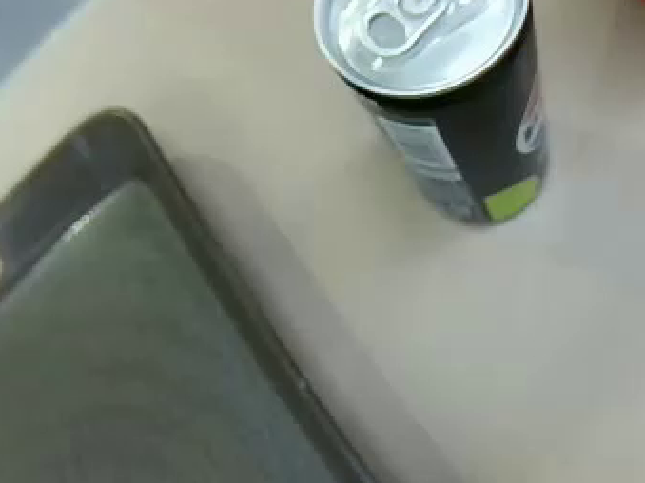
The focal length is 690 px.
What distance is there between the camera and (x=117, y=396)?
256 millimetres

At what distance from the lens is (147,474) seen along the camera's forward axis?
24.5 centimetres

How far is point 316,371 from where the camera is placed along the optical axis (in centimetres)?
24.2

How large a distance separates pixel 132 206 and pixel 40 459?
11.0cm

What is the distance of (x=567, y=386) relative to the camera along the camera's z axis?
22.1 cm

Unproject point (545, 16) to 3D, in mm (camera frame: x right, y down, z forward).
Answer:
(84, -88, 248)

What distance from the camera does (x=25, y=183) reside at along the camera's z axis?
27.9 cm

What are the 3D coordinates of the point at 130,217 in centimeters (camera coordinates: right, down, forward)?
(-7.8, -1.0, 27.1)

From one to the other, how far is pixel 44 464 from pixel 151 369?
0.07m

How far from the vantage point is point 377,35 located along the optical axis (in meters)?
0.15

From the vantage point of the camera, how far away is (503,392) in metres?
0.23

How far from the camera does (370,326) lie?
0.24 metres

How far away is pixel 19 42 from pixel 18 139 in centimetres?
138.6

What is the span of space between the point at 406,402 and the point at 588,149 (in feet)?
0.37

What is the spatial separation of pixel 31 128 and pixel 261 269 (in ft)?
0.44

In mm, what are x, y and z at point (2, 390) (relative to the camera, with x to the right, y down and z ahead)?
(-138, 62, 270)

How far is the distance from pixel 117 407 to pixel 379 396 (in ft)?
0.33

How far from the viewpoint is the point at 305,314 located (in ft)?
0.81
